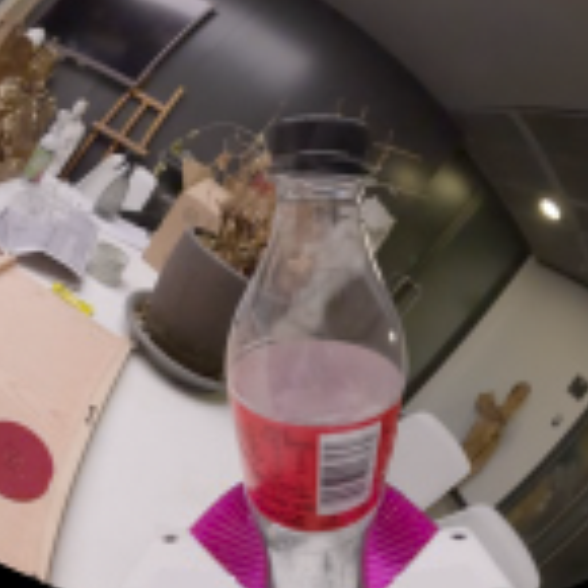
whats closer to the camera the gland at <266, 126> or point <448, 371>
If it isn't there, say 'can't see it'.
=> can't see it
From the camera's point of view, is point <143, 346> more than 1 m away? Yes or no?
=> No
